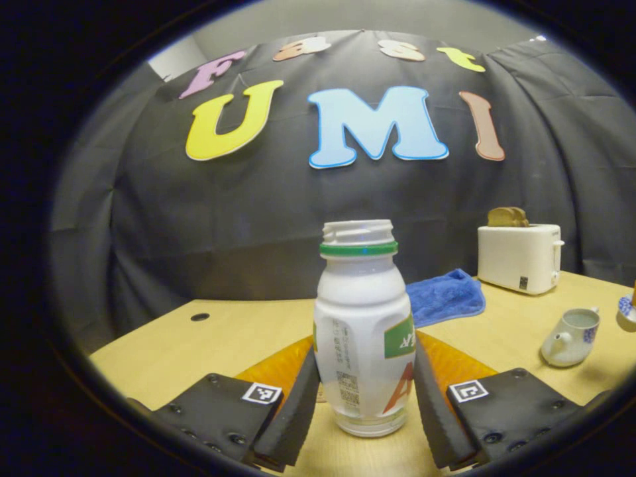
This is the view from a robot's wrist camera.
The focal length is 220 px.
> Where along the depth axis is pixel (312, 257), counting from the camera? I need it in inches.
~22.1in
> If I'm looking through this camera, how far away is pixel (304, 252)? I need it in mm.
~561mm
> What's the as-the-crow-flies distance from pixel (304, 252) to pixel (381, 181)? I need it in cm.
~28.9cm
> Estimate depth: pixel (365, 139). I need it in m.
~0.504m
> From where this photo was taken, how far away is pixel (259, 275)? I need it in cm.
~58.6cm
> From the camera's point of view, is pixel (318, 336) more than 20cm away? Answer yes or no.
No
